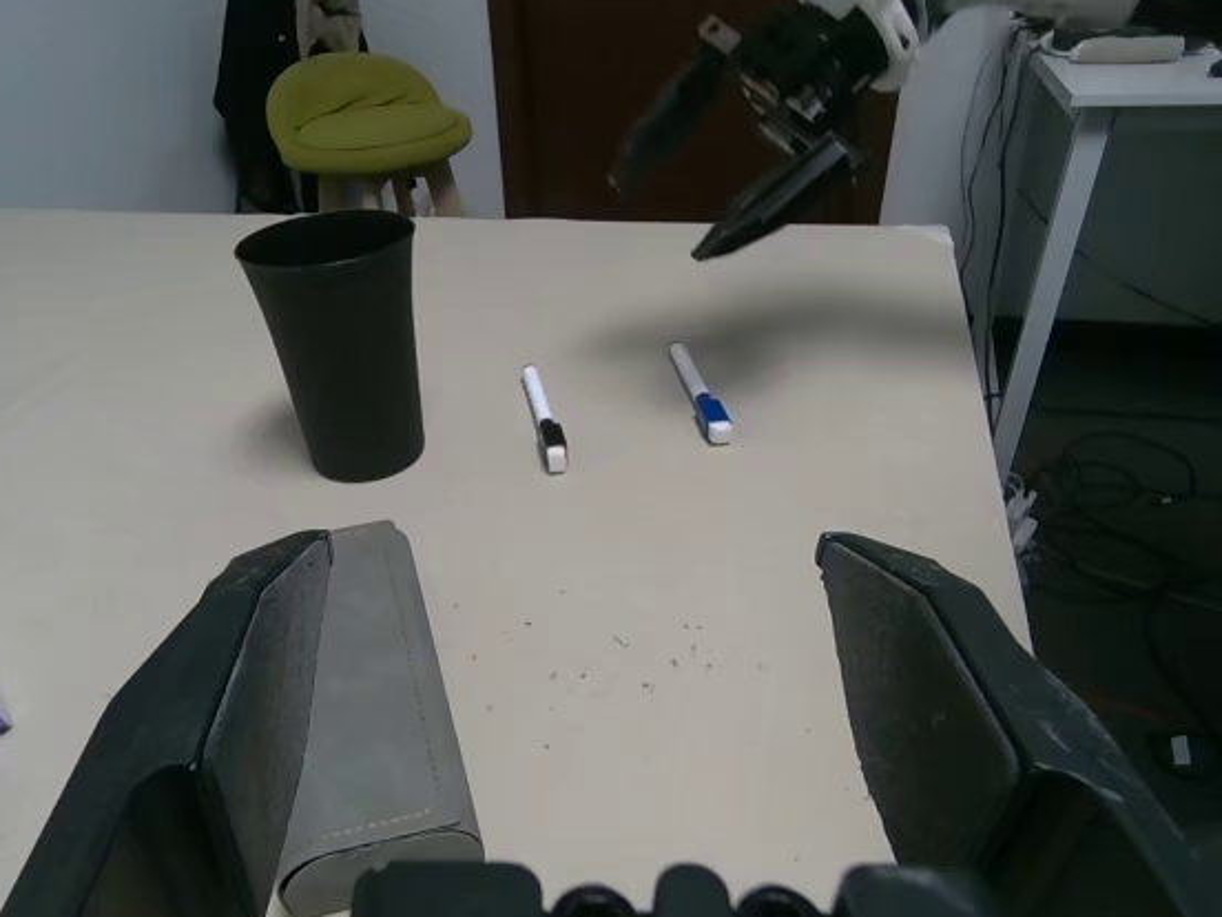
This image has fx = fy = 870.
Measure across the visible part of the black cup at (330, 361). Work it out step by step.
Physical size ≈ 12.9 cm
Edges: (323, 214), (336, 480)
Size in the image = √((336 − 323)² + (480 − 214)²) = 266 px
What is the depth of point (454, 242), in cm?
72.1
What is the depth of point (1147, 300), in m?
1.905
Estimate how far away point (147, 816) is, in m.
0.077
